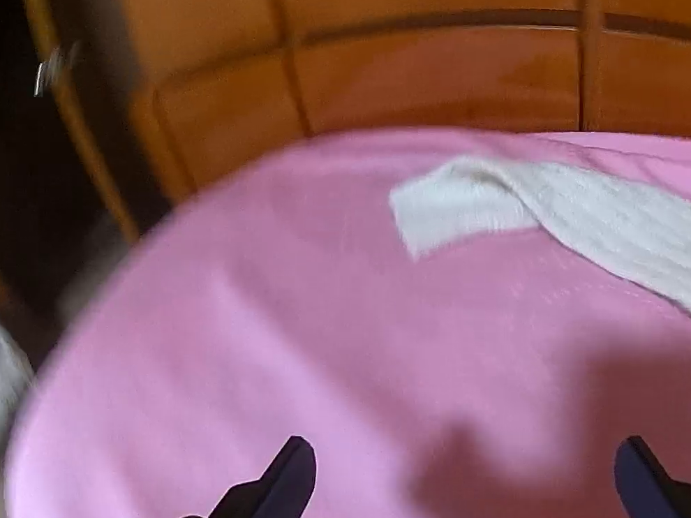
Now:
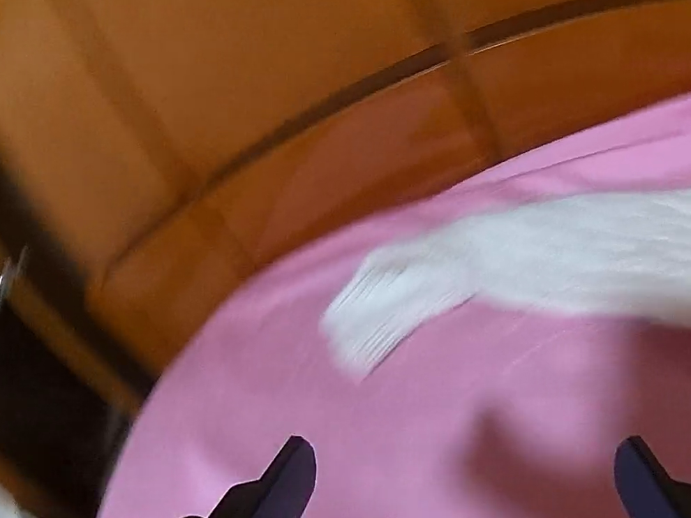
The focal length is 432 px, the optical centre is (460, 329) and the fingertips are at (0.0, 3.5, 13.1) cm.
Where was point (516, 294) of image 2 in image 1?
[576, 241]
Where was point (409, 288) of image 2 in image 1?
[481, 200]
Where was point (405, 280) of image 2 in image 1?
[480, 192]
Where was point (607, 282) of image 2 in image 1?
[653, 262]
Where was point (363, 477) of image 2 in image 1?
[396, 338]
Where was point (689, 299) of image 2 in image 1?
out of view
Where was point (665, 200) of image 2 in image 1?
out of view
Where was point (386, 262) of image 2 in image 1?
[467, 169]
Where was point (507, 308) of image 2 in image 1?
[566, 248]
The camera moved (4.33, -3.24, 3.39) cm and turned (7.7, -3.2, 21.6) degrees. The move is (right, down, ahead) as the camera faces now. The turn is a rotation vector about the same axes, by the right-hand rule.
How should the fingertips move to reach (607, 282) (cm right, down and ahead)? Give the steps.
Match in image 1: (653, 262)
Lens distortion: too large to triangulate
Estimated depth: about 23.9 cm
Right of the camera: about 8.5 cm
Down from the camera: about -2.7 cm
Offset = (right, down, depth) - fingertips = (8.5, -2.7, 23.9) - (0.0, 3.5, 13.1) = (8.5, -6.2, 10.8) cm
Would closing now pinch that exact spot? no
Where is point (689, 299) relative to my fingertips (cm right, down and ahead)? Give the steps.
Match in image 1: out of view, so can't triangulate
Estimated depth: about 21.4 cm
Right of the camera: about 12.7 cm
Down from the camera: about -1.7 cm
Offset = (right, down, depth) - fingertips = (12.7, -1.7, 21.4) - (0.0, 3.5, 13.1) = (12.7, -5.2, 8.3) cm
Would closing now pinch that exact spot? no
